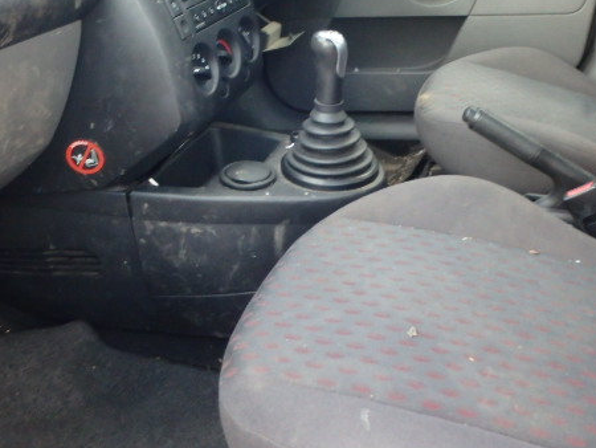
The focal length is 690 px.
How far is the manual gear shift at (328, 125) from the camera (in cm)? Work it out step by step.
Edges: (316, 32), (360, 189)
True span ≈ 22.3 cm
Span in pixels = √((360 - 316)² + (189 - 32)²) = 163 px
Distance from the camera = focal length × true span / span in pixels = 690 × 22.3 / 163 = 94.4 cm
